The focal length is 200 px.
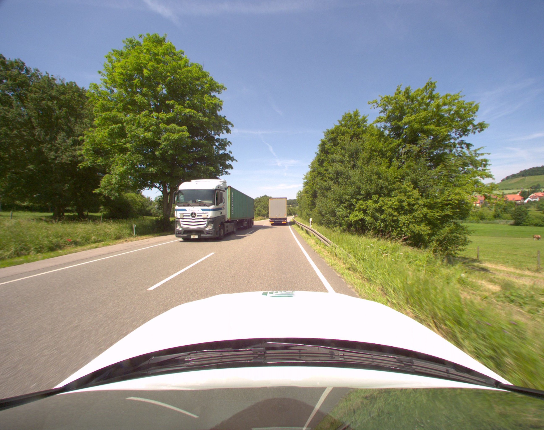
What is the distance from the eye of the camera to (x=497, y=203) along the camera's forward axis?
977cm

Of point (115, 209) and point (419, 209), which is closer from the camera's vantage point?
point (419, 209)

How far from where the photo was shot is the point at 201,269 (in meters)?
5.84

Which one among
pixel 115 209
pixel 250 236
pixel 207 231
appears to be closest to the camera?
pixel 207 231

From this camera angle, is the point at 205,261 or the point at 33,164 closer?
the point at 205,261

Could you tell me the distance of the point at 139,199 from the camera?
1993 inches

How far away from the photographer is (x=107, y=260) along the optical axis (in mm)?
7151

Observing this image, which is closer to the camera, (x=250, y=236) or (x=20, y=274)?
(x=20, y=274)

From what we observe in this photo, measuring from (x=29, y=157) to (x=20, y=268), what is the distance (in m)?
18.0

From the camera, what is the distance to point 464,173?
12424 mm

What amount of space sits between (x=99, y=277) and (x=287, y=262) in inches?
200

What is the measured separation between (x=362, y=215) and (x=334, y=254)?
218 inches

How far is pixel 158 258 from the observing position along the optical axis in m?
7.32

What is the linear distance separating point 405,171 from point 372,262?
385 inches

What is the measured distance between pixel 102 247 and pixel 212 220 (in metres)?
5.90

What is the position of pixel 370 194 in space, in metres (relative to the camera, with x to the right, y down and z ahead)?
(5.20, -1.03, 11.15)

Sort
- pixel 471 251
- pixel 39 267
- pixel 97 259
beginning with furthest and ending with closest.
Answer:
1. pixel 471 251
2. pixel 97 259
3. pixel 39 267

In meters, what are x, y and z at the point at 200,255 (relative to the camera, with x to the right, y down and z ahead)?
(-2.90, 1.58, 7.90)

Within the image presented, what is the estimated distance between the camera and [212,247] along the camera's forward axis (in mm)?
9996

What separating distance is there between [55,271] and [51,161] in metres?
19.7

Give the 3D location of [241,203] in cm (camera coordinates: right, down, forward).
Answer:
(-325, -100, 1931)

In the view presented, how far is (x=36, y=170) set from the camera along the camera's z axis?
57.6 feet

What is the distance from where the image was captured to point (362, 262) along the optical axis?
4516mm
